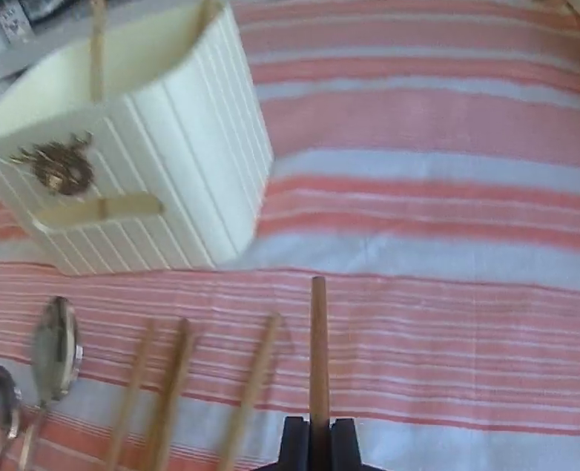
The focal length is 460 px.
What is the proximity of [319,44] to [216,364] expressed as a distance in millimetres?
379

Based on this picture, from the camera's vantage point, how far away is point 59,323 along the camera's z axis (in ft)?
0.820

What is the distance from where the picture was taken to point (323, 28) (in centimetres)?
50.9

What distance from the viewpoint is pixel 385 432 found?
7.37 inches

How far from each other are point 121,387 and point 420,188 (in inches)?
8.63

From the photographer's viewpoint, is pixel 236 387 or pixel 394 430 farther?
pixel 236 387

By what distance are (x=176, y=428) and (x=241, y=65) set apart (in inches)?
8.46

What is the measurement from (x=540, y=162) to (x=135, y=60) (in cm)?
29.2

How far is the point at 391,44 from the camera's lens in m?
0.444

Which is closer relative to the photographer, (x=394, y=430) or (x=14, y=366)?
(x=394, y=430)

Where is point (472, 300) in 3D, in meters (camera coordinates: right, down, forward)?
(0.095, 0.032, 0.224)

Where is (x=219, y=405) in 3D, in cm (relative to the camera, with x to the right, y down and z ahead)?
(-3.6, 8.4, 21.5)

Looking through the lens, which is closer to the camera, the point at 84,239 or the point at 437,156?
the point at 84,239

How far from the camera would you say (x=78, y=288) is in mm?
293

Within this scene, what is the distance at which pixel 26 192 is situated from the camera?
0.791 ft

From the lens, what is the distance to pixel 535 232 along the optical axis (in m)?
0.244

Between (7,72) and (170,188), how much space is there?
81.1 cm

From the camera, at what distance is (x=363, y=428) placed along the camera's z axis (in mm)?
190

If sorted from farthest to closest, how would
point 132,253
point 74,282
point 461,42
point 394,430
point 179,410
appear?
1. point 461,42
2. point 74,282
3. point 132,253
4. point 179,410
5. point 394,430

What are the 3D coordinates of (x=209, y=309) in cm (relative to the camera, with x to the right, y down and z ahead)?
(-4.6, 4.2, 25.6)

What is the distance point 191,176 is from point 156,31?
13.4 centimetres

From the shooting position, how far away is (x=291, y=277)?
0.849 feet

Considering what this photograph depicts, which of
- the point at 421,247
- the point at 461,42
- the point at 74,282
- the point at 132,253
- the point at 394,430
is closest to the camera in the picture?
the point at 394,430
